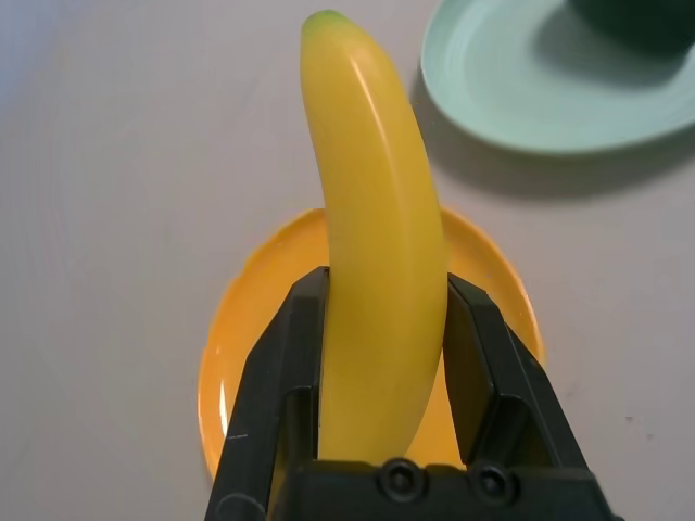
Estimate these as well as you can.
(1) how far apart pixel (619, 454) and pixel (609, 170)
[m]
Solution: 0.137 meters.
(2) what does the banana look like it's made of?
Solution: Smooth plastic, probably
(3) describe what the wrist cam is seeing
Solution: A black two-jaw gripper holds a yellow banana, likely a fake one, over an orange plate on a pale surface, with a light green plate holding a dark object at the upper right.
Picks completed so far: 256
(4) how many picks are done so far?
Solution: 256 picks have been completed so far.
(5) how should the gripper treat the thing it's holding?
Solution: Keep a gentle but steady grip so it doesn't slip or get squashed.
